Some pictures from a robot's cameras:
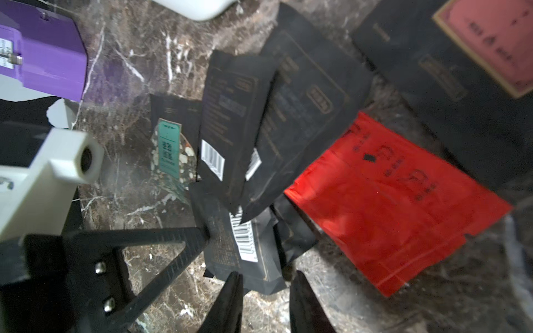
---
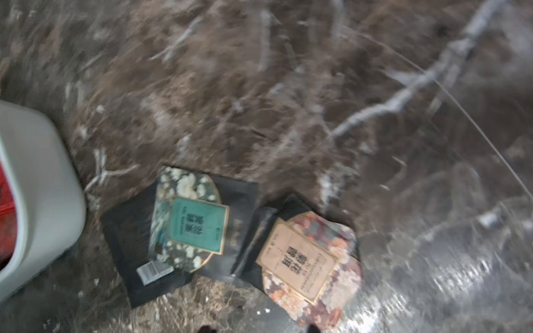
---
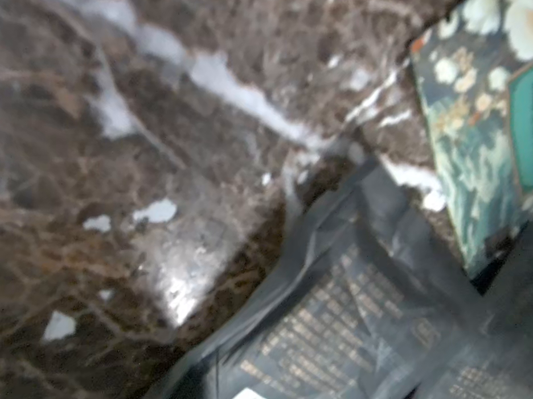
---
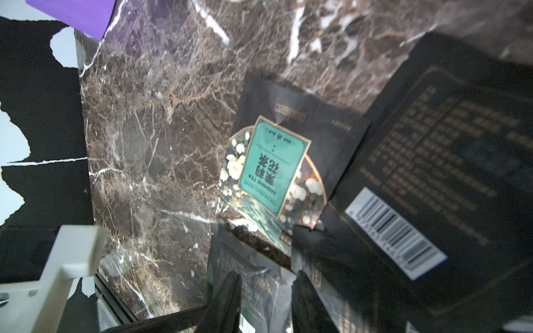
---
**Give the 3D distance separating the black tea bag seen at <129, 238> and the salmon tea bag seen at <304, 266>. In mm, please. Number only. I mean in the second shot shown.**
161

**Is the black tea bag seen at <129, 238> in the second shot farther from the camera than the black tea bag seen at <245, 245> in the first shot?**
yes

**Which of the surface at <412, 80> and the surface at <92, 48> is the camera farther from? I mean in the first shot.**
surface at <92, 48>

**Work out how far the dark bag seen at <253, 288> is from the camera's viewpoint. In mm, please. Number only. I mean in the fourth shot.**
135

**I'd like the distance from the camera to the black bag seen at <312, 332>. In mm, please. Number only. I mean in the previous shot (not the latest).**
98

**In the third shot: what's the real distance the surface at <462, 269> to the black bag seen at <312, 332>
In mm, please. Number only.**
58

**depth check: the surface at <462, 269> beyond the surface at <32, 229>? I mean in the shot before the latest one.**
yes

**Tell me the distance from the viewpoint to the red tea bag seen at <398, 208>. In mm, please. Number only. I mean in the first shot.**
74

